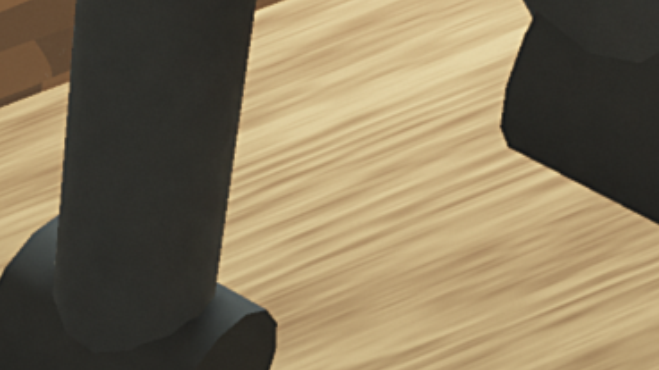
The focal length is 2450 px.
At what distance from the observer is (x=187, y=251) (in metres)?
0.644

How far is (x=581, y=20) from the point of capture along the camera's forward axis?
527 millimetres

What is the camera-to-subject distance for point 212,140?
0.622 meters

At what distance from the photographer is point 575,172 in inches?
21.61

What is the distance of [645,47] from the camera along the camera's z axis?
52.5 centimetres

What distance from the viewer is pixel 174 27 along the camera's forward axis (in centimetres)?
59.2

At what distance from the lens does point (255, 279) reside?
920 millimetres

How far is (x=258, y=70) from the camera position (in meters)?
0.969
